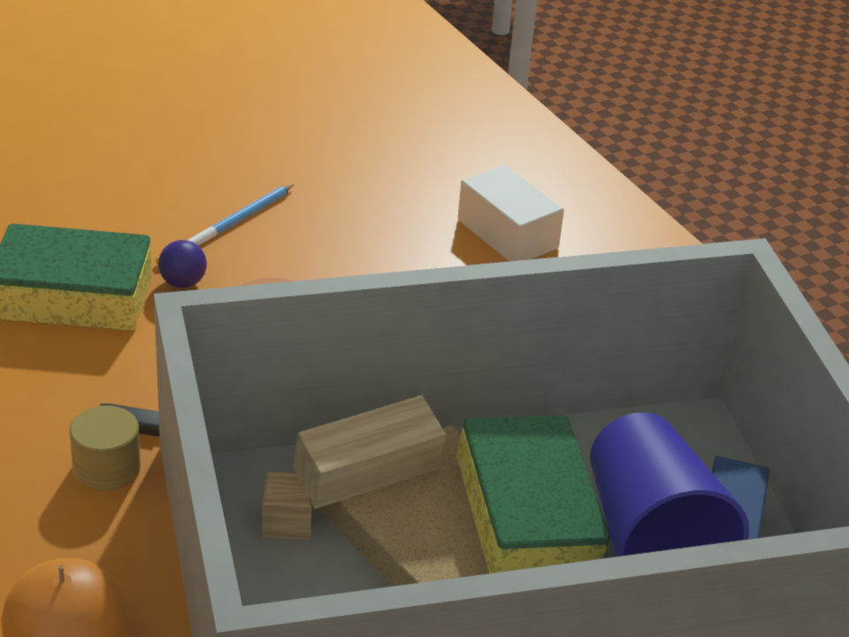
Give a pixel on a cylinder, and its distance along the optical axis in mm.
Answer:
(105, 448), 1016 mm

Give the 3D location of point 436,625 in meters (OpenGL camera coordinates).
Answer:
(0.006, -0.148, -0.832)

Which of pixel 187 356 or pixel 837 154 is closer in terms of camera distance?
pixel 187 356

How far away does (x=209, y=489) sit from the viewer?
34.33 inches

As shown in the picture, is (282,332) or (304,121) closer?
(282,332)

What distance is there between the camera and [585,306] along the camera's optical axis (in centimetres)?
106.0

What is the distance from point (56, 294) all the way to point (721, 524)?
463 millimetres

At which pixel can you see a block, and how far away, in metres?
(368, 450), 0.987 metres

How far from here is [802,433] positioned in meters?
1.020

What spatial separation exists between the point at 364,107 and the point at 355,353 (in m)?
0.408

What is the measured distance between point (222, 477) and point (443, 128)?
439 mm

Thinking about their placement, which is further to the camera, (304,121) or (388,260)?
(304,121)

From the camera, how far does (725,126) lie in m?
2.572

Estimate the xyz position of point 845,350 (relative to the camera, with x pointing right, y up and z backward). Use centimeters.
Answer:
(52.9, -4.0, -216.6)

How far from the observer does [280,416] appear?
1057 millimetres

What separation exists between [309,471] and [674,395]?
0.269 m

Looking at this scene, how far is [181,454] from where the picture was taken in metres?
0.904

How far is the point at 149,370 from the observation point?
1.126m

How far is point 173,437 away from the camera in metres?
0.948
